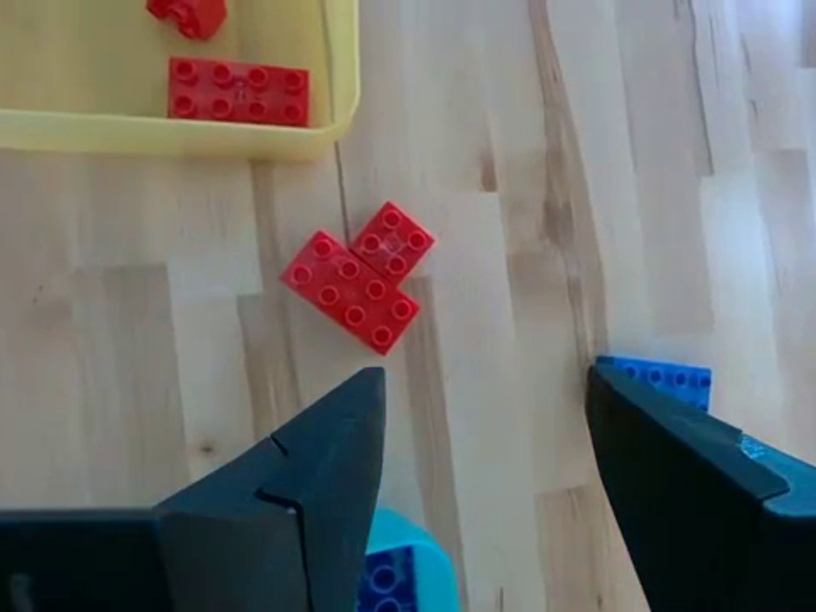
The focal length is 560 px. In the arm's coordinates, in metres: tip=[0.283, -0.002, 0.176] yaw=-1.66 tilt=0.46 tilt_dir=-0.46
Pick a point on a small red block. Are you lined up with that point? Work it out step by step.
Small red block: at (391, 243)
Where the gripper would land: (403, 362)
Offset right in the image ~ -0.008 m
Offset up in the image ~ 0.059 m
Image right, in the arm's axes = (cos(yaw), sin(yaw)) = (cos(-1.66), sin(-1.66)) = (-0.089, -0.996)
Image up, in the arm's axes = (-sin(yaw), cos(yaw)) = (0.996, -0.089)
Move = offset right * image right + offset up * image up = -0.008 * (-0.089, -0.996) + 0.059 * (0.996, -0.089) = (0.059, 0.003) m
New position = tip + move = (0.283, -0.002) + (0.059, 0.003) = (0.342, 0.001) m
Distance to move = sqrt(0.059**2 + 0.003**2) = 0.059 m
Lined up (within 0.02 m)? 0.059 >= 0.02, so no
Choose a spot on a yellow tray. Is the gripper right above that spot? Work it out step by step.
Yellow tray: at (36, 73)
Where the gripper would land: (403, 362)
Offset right in the image ~ -0.176 m
Offset up in the image ~ 0.135 m
Image right, in the arm's axes = (cos(yaw), sin(yaw)) = (cos(-1.66), sin(-1.66)) = (-0.089, -0.996)
Image up, in the arm's axes = (-sin(yaw), cos(yaw)) = (0.996, -0.089)
Move = offset right * image right + offset up * image up = -0.176 * (-0.089, -0.996) + 0.135 * (0.996, -0.089) = (0.150, 0.163) m
New position = tip + move = (0.283, -0.002) + (0.150, 0.163) = (0.433, 0.161) m
Distance to move = sqrt(0.150**2 + 0.163**2) = 0.222 m
Lined up (within 0.02 m)? 0.222 >= 0.02, so no
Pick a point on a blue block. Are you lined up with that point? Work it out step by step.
Blue block: at (682, 381)
Where the gripper would land: (403, 362)
Offset right in the image ~ 0.156 m
Offset up in the image ~ -0.011 m
Image right, in the arm's axes = (cos(yaw), sin(yaw)) = (cos(-1.66), sin(-1.66)) = (-0.089, -0.996)
Image up, in the arm's axes = (-sin(yaw), cos(yaw)) = (0.996, -0.089)
Move = offset right * image right + offset up * image up = 0.156 * (-0.089, -0.996) + (-0.011) * (0.996, -0.089) = (-0.025, -0.154) m
New position = tip + move = (0.283, -0.002) + (-0.025, -0.154) = (0.258, -0.156) m
Distance to move = sqrt((-0.025)**2 + (-0.154)**2) = 0.156 m
Lined up (within 0.02 m)? 0.156 >= 0.02, so no
